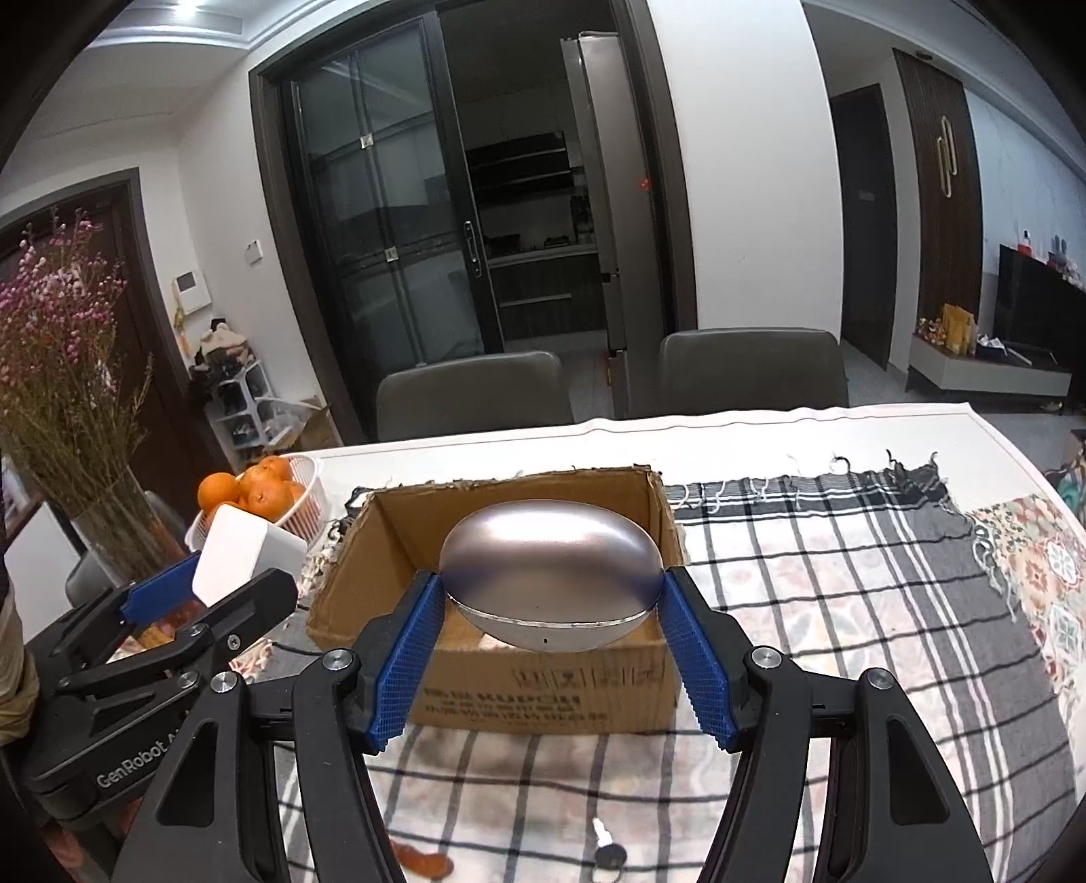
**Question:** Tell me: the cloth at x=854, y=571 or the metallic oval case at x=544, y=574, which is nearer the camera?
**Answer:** The metallic oval case

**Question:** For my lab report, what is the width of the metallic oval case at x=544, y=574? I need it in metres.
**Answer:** ~0.061 m

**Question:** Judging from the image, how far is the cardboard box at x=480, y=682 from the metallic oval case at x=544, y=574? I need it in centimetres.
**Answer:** ~15.7 cm

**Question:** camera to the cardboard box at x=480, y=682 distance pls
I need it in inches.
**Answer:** ~8.7 in

